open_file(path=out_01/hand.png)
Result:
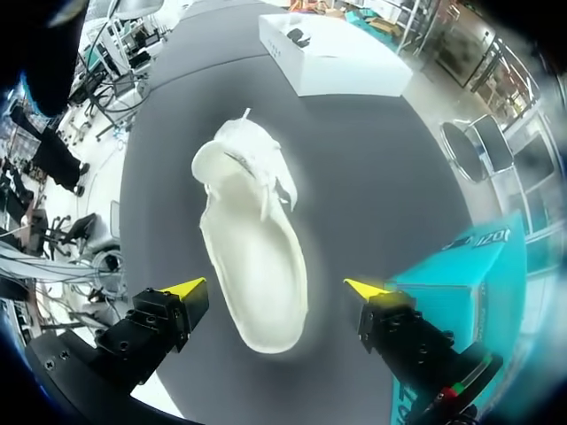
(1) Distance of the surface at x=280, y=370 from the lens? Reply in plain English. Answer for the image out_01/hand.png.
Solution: The surface at x=280, y=370 lies at roughly 196 mm from the camera.
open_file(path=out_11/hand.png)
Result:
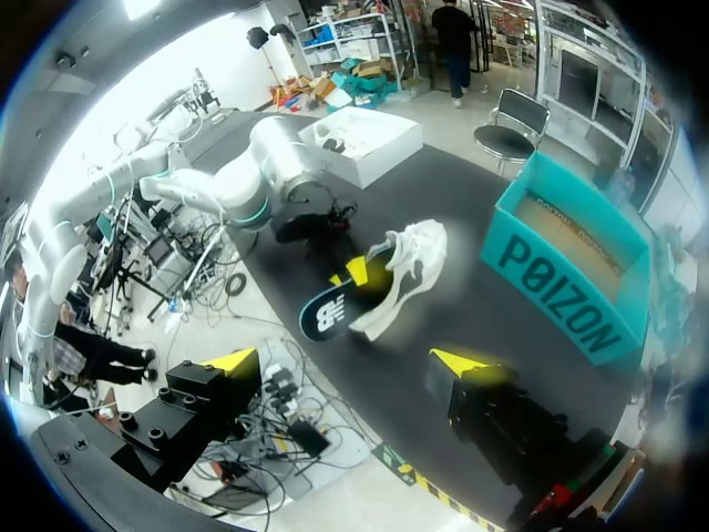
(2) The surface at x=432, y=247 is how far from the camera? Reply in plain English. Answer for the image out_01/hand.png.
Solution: The surface at x=432, y=247 appears at a camera distance of 240 mm.
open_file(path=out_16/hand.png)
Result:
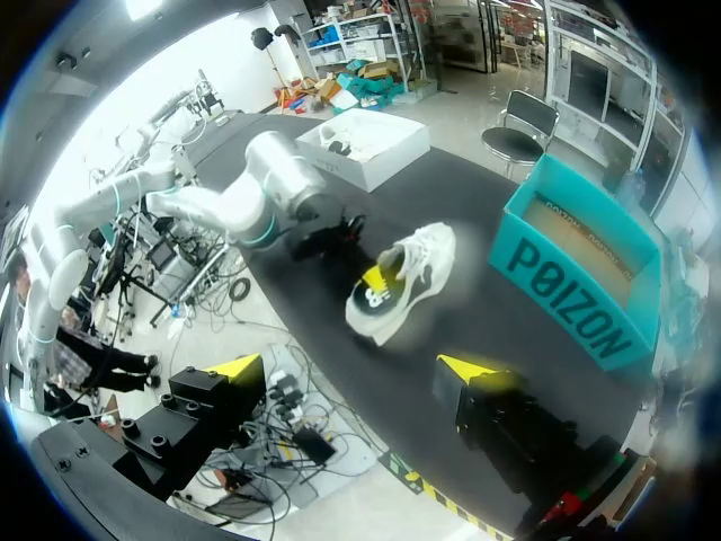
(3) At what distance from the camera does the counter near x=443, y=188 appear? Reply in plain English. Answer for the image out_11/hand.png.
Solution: Seen from the camera, the counter near x=443, y=188 lies at a depth of 576 mm.
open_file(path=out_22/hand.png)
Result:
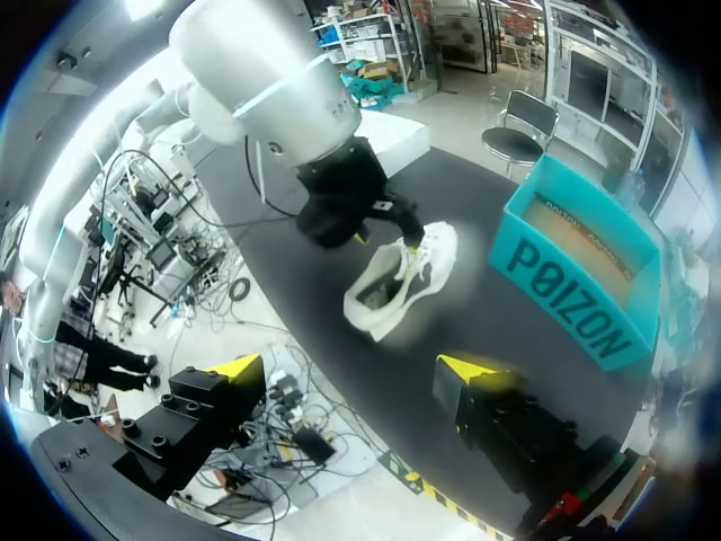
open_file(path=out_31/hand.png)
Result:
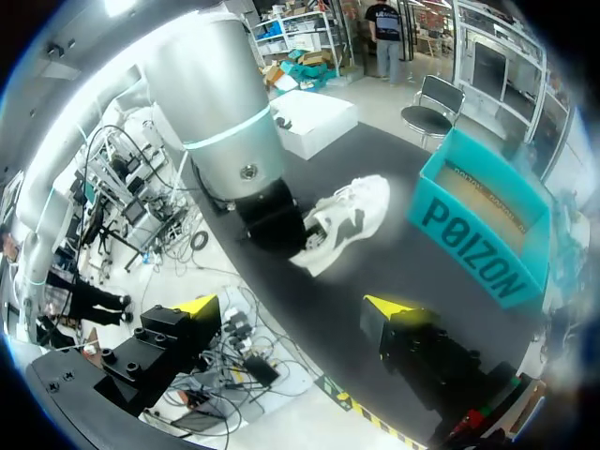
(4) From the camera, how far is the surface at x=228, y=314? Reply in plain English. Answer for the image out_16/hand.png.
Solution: The surface at x=228, y=314 lies at roughly 1540 mm from the camera.
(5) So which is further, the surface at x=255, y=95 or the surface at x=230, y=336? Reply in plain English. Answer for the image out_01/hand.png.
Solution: Checking the surface at x=255, y=95 against the surface at x=230, y=336, the farther from the camera turns out to be the surface at x=255, y=95.
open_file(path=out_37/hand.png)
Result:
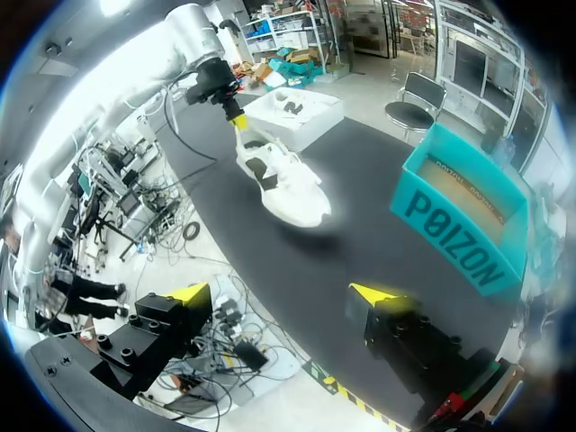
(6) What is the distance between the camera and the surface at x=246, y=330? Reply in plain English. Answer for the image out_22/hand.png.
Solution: The camera is separated from the surface at x=246, y=330 by 1430 mm.
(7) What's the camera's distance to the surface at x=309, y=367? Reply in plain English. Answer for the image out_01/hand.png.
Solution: The depth of the surface at x=309, y=367 is 197 mm.
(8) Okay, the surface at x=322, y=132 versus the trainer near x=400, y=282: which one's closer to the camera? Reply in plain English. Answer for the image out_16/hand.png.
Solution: Of the two, the surface at x=322, y=132 and the trainer near x=400, y=282, the one nearest the camera is the trainer near x=400, y=282.
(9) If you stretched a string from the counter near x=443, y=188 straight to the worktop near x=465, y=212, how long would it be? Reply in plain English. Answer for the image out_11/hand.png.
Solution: The distance of the counter near x=443, y=188 from the worktop near x=465, y=212 is about 101 mm.
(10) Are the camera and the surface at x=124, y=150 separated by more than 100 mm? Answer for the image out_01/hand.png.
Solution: yes
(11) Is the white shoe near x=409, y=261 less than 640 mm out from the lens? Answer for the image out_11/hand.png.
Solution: yes
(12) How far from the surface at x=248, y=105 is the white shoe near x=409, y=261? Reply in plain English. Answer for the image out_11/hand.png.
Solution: From the white shoe near x=409, y=261 to the surface at x=248, y=105 it is 5109 mm.
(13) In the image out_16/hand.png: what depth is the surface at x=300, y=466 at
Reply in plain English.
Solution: The range from the camera to the surface at x=300, y=466 is 800 mm.
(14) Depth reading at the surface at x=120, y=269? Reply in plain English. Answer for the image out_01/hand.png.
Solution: Looking through the camera, the surface at x=120, y=269 is about 230 mm away.
